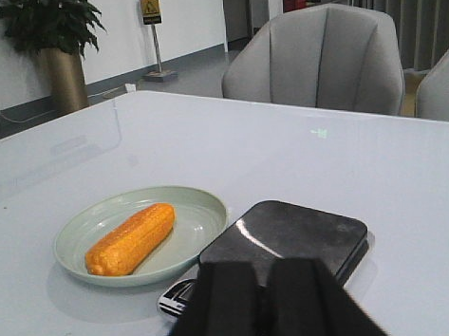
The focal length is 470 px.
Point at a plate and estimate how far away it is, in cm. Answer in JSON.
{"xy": [200, 211], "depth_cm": 59.6}
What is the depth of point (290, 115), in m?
0.953
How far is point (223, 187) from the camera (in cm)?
68.0
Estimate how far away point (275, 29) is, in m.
1.269
